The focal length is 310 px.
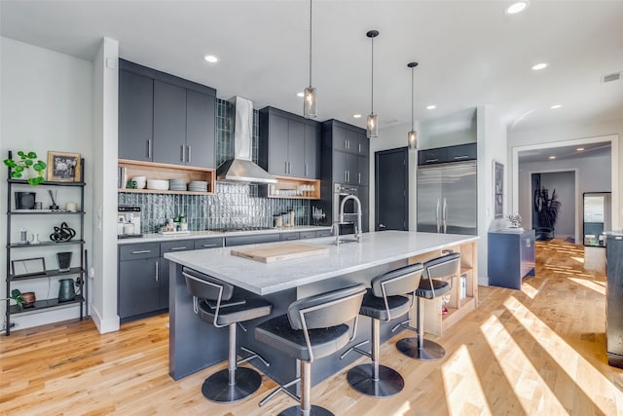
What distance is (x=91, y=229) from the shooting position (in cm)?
334

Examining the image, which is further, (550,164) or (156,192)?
(550,164)

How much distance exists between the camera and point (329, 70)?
356cm

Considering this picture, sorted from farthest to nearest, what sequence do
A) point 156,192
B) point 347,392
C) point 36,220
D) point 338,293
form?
point 156,192
point 36,220
point 347,392
point 338,293

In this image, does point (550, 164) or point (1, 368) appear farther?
point (550, 164)

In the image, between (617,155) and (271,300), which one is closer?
(271,300)

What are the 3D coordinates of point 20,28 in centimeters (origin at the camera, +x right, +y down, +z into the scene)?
(-259, -160, 276)

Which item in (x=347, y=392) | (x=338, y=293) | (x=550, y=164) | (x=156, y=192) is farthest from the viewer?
(x=550, y=164)

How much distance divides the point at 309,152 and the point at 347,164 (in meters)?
0.79

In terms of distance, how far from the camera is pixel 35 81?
3078 mm

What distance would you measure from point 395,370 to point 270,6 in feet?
9.59

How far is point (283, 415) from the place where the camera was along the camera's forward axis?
1.74 meters

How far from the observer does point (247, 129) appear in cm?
464

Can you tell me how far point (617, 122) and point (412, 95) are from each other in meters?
4.28

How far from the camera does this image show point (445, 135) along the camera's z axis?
17.7ft

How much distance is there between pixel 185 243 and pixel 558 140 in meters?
7.10

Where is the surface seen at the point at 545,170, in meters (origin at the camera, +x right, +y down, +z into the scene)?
(7.49, -1.21, 9.88)

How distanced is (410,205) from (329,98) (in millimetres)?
2437

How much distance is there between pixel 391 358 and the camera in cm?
244

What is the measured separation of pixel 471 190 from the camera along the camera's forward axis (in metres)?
4.89

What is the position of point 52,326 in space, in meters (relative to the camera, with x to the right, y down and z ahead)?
(-2.56, 1.17, 3.05)

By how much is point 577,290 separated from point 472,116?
2.97 m

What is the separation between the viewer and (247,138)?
4664 millimetres
